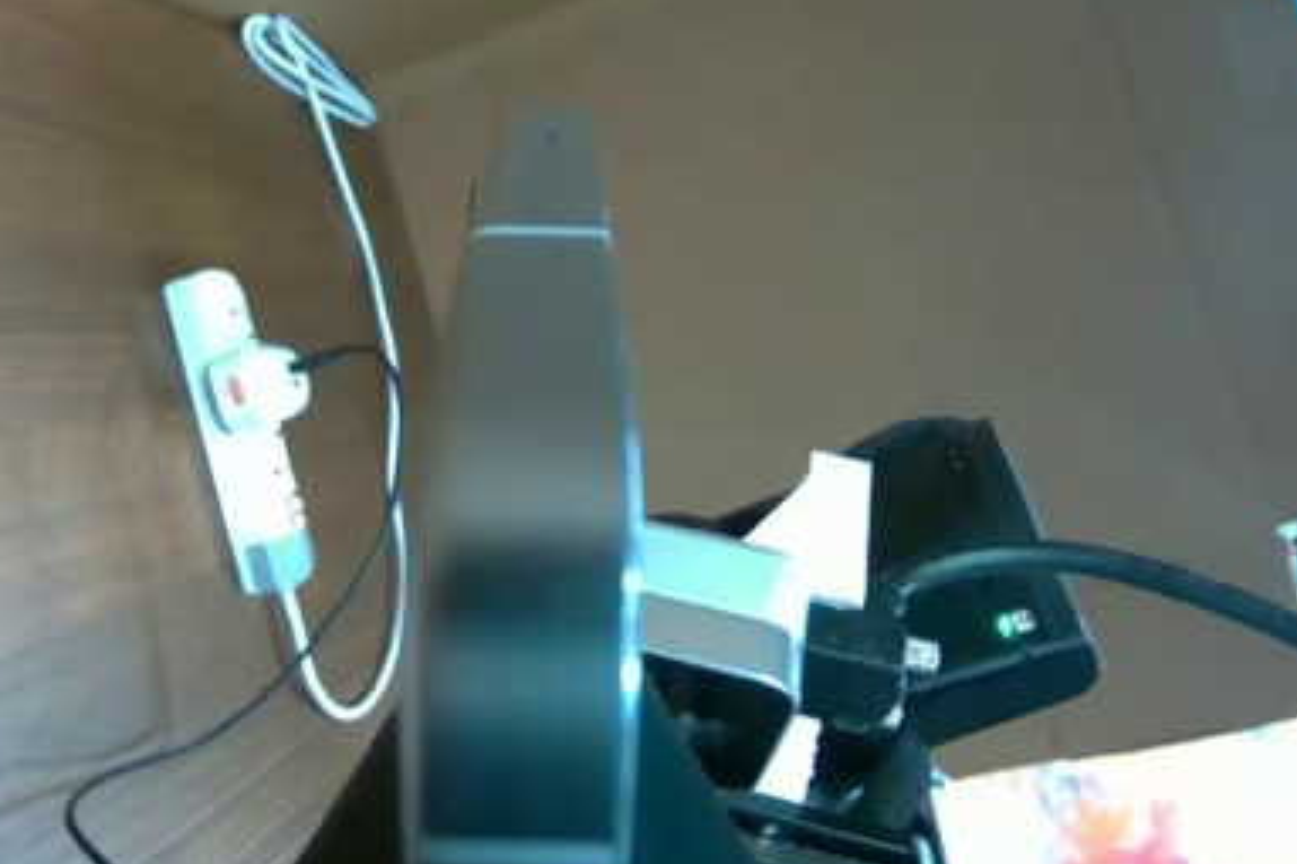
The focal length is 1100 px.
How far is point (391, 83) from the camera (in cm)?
106.5
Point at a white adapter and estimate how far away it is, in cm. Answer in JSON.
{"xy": [248, 391], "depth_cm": 64.8}
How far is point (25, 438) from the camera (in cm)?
53.7
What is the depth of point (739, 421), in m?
0.973
